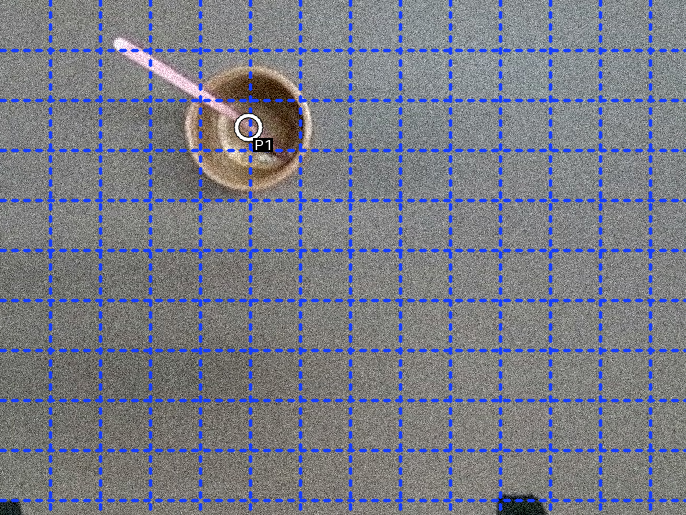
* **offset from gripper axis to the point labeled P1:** Left: 3 centimetres, up: 8 centimetres.
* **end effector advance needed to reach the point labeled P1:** 42 centimetres.
